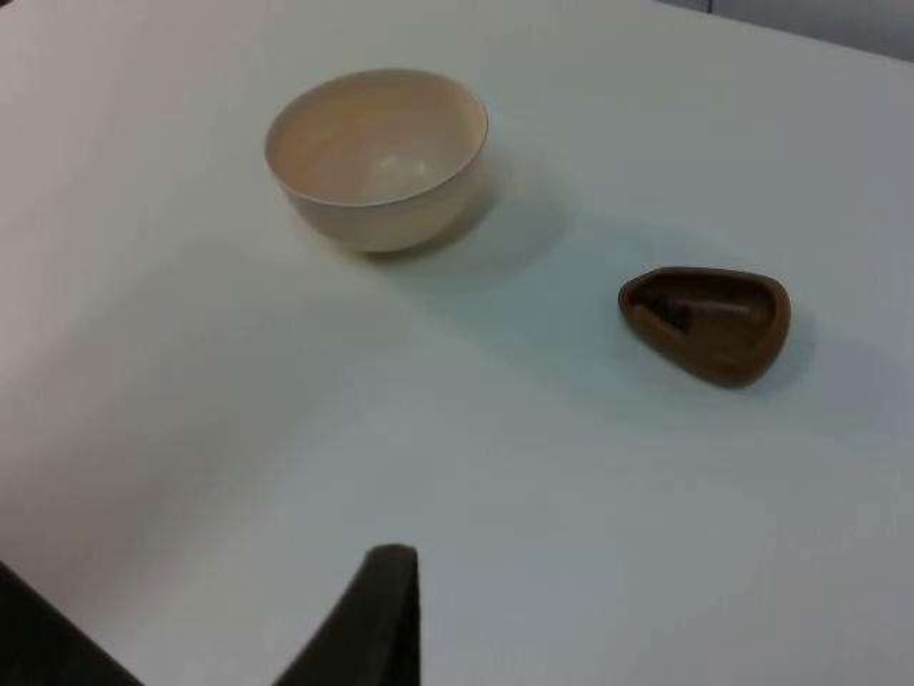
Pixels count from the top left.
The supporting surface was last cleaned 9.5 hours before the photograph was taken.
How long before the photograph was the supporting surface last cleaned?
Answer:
9.5 hours
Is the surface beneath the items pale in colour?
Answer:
Yes, it is pale.
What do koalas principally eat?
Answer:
Koalas principally eat eucalyptus leaves.
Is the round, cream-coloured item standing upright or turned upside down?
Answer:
It is standing upright with its opening facing upwards.
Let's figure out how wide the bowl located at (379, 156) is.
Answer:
5.3 inches
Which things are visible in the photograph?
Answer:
A cream bowl, a brown teardrop-shaped dish, a pale surface and black gripper fingers are visible.
